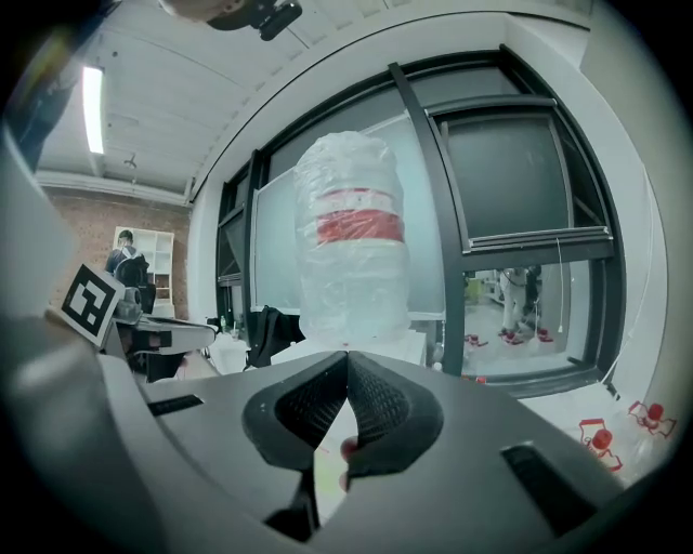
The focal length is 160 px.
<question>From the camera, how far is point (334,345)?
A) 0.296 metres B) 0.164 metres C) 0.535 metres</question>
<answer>A</answer>
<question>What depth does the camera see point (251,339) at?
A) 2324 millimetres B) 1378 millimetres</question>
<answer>B</answer>
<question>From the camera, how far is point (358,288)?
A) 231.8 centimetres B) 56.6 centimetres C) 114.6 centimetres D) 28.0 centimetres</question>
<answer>D</answer>
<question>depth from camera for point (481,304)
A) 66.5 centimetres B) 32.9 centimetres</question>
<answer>A</answer>
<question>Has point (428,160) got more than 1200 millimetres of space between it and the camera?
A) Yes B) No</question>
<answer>B</answer>
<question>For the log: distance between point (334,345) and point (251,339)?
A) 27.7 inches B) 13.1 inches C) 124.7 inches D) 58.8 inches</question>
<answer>D</answer>
